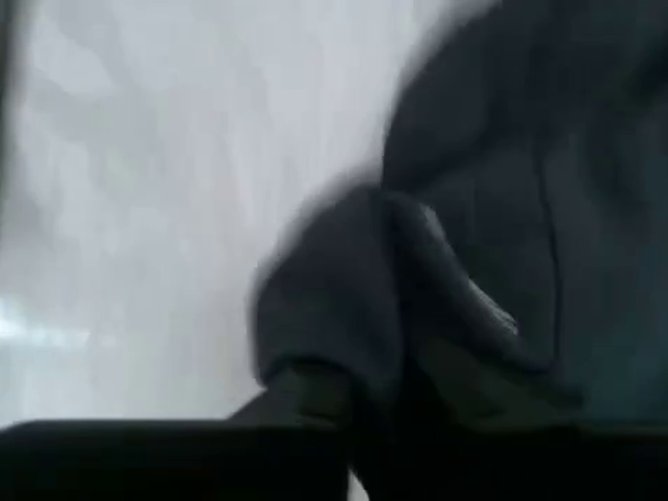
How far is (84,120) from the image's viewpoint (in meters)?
0.312

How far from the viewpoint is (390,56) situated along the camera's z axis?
0.306 meters

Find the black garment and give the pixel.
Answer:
(345, 347)

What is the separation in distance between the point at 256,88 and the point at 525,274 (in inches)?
8.28

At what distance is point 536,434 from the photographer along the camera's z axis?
5.5cm

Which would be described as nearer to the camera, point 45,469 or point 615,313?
point 45,469

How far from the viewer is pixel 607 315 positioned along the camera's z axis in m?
0.255

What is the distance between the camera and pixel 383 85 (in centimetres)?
30.3

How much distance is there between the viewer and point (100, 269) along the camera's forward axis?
0.290m

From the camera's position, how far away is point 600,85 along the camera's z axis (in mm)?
283

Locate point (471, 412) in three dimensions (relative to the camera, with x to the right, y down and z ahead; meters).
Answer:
(0.021, 0.025, 0.071)

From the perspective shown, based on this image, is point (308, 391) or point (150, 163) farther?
point (150, 163)

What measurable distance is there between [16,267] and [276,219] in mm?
176

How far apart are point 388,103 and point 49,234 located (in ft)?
0.795

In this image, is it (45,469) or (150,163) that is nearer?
(45,469)

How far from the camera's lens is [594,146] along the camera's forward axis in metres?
0.280

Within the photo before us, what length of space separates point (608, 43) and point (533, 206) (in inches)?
4.59

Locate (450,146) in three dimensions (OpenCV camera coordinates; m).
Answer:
(0.070, -0.063, 0.274)
